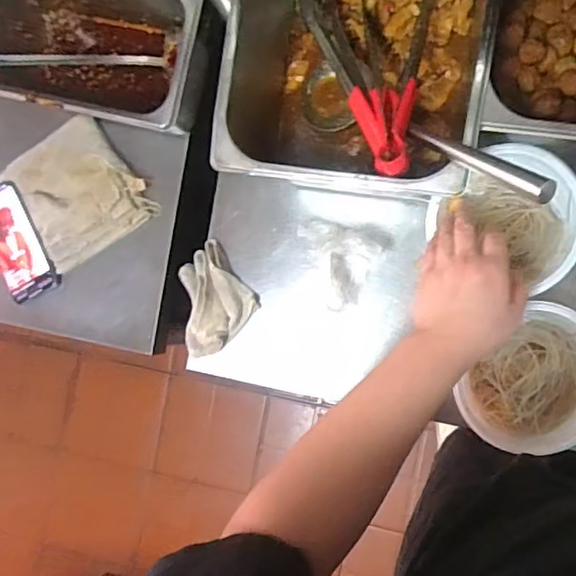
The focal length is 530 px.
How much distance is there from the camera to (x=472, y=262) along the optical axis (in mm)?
515

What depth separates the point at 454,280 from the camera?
50.5cm

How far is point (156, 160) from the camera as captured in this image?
0.728 metres

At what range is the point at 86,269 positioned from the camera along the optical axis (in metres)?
0.752

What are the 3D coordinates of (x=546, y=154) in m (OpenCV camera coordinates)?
(0.291, -0.145, 0.586)

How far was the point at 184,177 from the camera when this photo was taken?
2.391ft

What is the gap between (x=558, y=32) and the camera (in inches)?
24.63

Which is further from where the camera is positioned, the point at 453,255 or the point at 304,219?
the point at 304,219

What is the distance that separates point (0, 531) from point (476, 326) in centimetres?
205.0

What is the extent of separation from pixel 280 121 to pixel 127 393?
1173 millimetres

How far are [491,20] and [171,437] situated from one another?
4.631ft

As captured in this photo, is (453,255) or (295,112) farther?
(295,112)

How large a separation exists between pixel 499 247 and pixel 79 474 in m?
1.505

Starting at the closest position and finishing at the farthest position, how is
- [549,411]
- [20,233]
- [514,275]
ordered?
[514,275] < [549,411] < [20,233]

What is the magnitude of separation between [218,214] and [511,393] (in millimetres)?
440

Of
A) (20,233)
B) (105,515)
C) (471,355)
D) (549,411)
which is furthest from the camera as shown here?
(105,515)

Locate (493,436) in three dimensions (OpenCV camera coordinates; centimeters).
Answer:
(24.4, 17.6, 58.5)

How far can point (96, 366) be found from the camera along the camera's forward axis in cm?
163.7

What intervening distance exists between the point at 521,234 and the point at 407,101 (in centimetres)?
20.0

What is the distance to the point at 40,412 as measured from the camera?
189.0cm

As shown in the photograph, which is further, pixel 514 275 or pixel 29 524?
pixel 29 524

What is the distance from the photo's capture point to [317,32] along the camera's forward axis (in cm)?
65.7

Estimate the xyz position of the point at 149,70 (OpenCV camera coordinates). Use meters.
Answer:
(-0.175, -0.276, 0.750)
